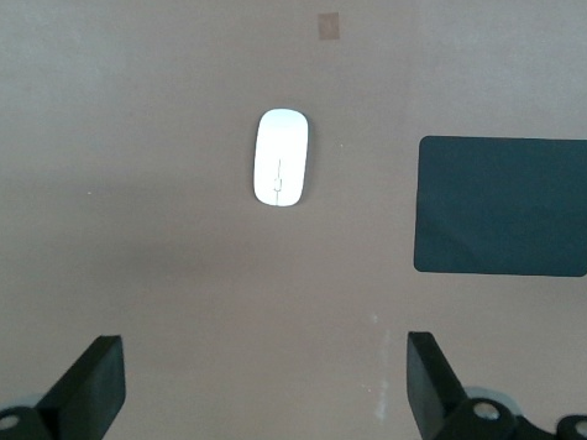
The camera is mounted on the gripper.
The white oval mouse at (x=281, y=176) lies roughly 395 mm from the fingertips.
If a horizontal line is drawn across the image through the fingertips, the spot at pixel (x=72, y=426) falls below it.
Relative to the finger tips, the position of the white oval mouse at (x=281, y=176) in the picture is higher.
